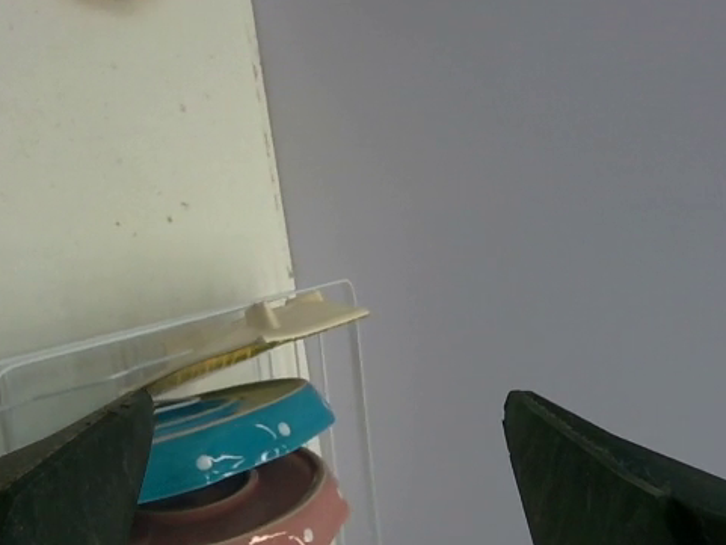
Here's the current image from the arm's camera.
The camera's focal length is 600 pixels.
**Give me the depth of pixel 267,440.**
Approximately 0.299 m.

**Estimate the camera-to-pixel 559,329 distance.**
That's 0.622 m.

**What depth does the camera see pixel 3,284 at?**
It's roughly 0.366 m from the lens.

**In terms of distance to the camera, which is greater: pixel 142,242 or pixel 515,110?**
Probably pixel 515,110.

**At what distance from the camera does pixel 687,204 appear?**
Maybe 0.559 m.

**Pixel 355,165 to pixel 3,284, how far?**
approx 0.398 m

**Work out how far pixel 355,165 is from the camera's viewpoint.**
That's 0.672 m.

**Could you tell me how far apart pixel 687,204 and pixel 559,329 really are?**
Estimated: 0.166 m.

